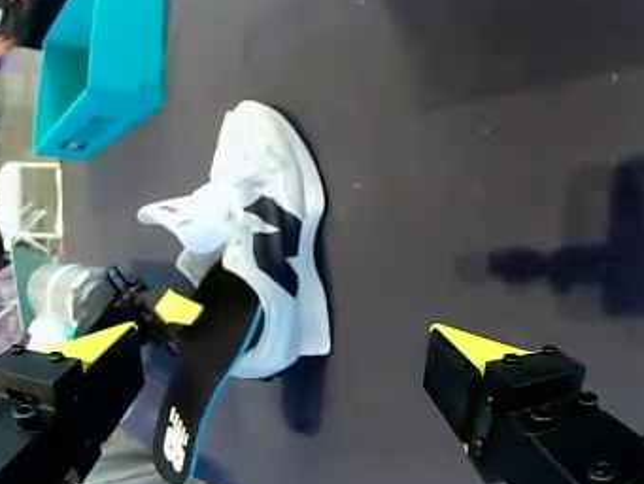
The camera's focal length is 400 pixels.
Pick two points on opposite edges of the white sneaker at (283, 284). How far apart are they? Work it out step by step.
True span ≈ 22.7 cm
Endpoints: (212, 164), (324, 353)
Span in pixels = sqrt((324 - 212)^2 + (353 - 164)^2) = 220 px
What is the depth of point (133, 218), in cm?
68.3
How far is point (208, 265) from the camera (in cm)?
37.0
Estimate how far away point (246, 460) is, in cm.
46.9
